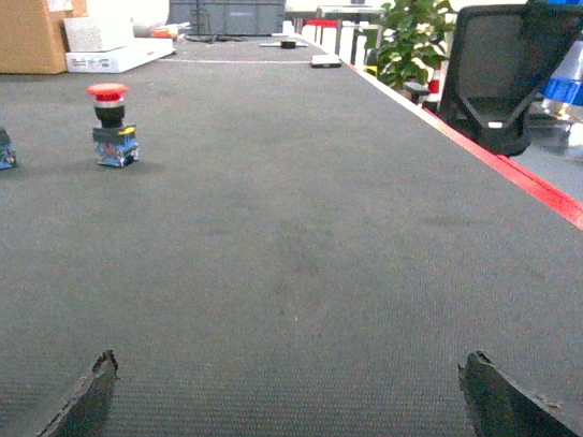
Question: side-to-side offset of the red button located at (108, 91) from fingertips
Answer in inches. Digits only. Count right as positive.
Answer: -5.9

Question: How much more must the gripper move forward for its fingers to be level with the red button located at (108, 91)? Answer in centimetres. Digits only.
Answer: 37.2

